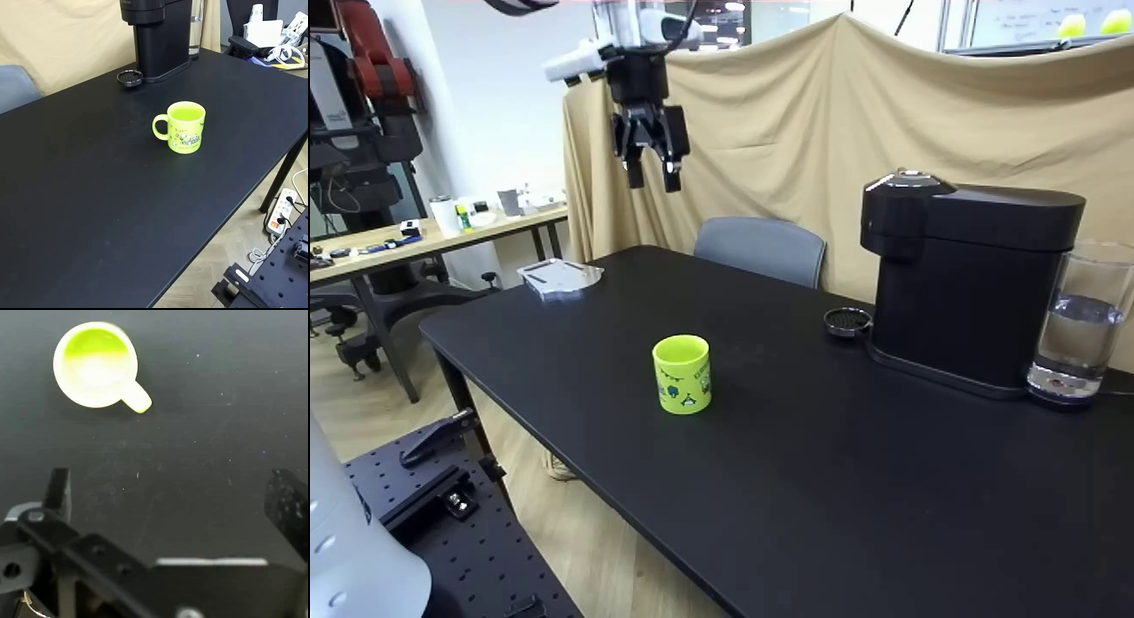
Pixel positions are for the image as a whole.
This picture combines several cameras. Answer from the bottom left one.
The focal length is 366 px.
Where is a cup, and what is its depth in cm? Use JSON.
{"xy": [95, 365], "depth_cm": 46.4}
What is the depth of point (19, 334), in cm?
46.0
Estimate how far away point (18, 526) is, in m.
0.11
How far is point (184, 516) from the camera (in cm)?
54.1
